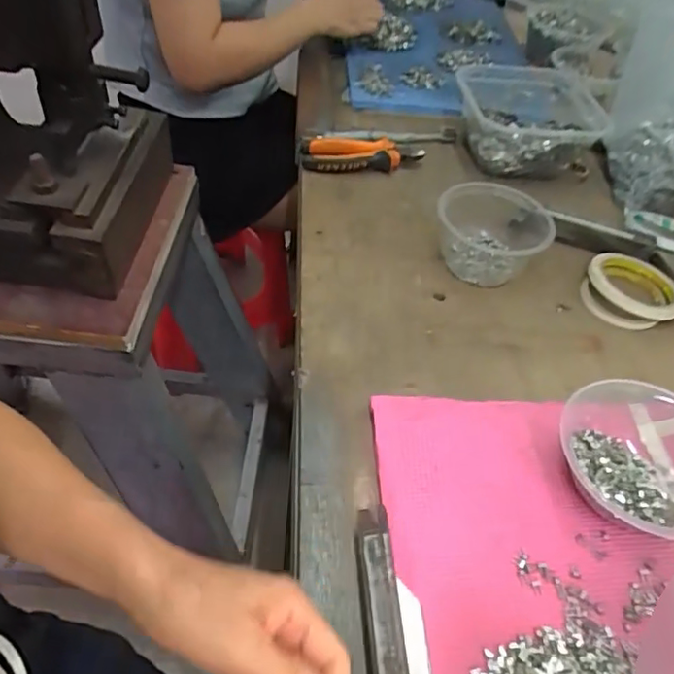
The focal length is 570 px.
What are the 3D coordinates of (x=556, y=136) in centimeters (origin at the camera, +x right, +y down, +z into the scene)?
(25.8, -23.6, 67.5)

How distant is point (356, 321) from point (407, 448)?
14.5 cm

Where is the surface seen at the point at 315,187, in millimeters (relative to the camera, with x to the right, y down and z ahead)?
(-26, -176, 677)

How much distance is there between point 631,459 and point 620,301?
0.195m

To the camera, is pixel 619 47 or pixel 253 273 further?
pixel 253 273

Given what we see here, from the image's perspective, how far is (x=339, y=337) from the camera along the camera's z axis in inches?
20.82

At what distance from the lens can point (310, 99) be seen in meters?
0.793

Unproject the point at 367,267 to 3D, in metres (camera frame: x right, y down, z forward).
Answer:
(0.031, -0.071, 0.583)

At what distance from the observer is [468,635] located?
355 millimetres

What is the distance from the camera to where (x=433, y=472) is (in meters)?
0.430

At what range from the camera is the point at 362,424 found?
0.463 m

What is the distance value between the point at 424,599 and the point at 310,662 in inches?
3.56

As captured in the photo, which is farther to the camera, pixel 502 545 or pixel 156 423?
pixel 156 423

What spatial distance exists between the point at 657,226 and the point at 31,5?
665 mm

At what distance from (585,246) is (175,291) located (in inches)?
23.83

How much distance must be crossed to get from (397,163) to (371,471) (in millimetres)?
416

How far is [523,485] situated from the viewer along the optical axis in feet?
1.420

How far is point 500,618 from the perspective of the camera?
0.364m

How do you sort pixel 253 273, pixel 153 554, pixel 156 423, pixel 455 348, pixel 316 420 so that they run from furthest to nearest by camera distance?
pixel 253 273, pixel 156 423, pixel 455 348, pixel 316 420, pixel 153 554

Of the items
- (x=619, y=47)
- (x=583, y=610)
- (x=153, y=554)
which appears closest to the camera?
(x=153, y=554)

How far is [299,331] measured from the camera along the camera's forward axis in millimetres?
526

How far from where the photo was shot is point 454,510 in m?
0.413

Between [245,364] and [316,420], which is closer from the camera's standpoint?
[316,420]
